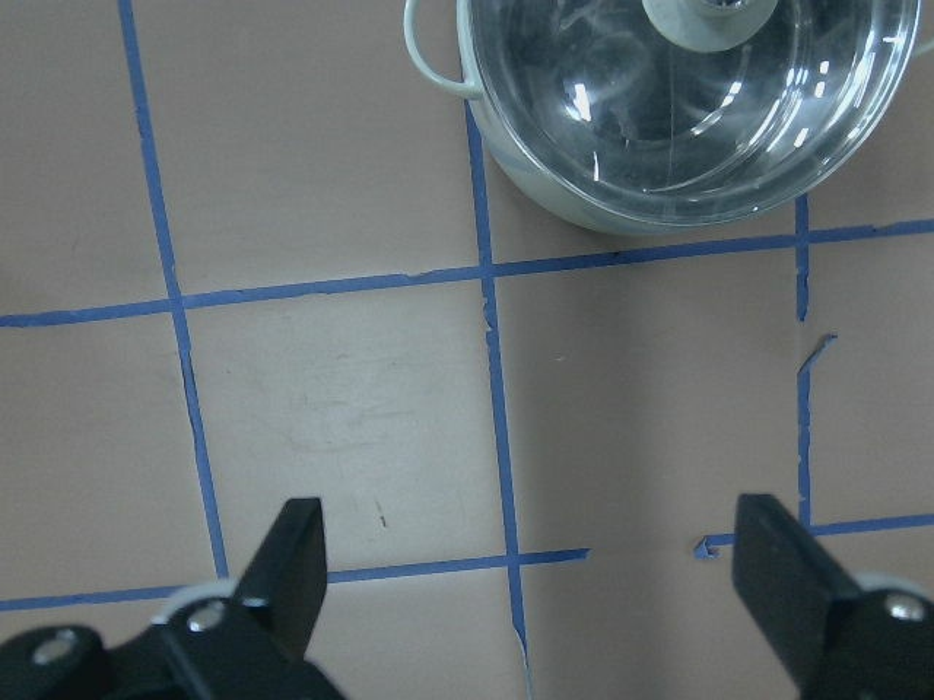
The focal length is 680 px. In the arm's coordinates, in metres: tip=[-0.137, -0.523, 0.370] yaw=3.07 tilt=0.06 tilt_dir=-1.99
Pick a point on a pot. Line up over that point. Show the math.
Pot: pixel (637, 115)
Spot straight below the gripper: (495, 326)
Offset right in the picture ≈ 0.096 m
Offset up in the picture ≈ 0.146 m
Picture right, in the arm's axes = (cos(yaw), sin(yaw)) = (cos(3.07), sin(3.07)) = (-0.997, 0.072)
Picture up, in the arm's axes = (-sin(yaw), cos(yaw)) = (-0.072, -0.997)
Move = offset right * picture right + offset up * picture up = 0.096 * (-0.997, 0.072) + 0.146 * (-0.072, -0.997) = (-0.106, -0.139) m
Goal = tip + move = (-0.137, -0.523) + (-0.106, -0.139) = (-0.243, -0.662) m
Length of the move = sqrt((-0.106)^2 + (-0.139)^2) = 0.175 m
Already lined up (within 0.02 m)? 0.175 >= 0.02, so no
